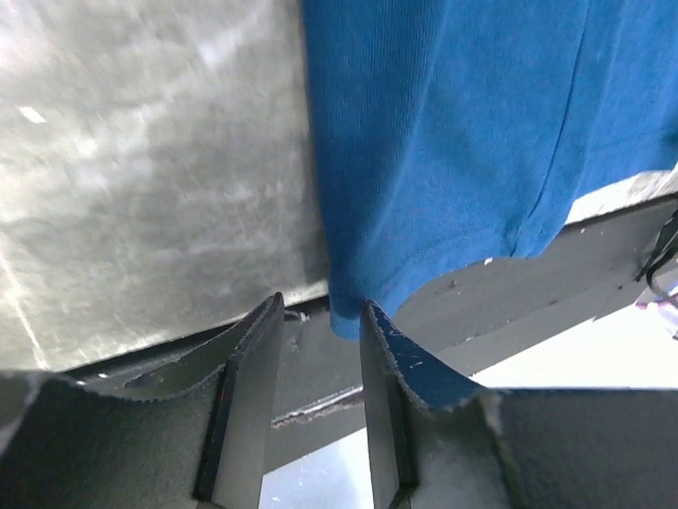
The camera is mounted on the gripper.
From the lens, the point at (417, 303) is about 8.1 inches away.
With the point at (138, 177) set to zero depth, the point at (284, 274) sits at 1.8 inches.
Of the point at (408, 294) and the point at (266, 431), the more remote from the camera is the point at (408, 294).
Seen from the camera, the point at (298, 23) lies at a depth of 3.9 inches.
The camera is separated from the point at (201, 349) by 3.7 inches.
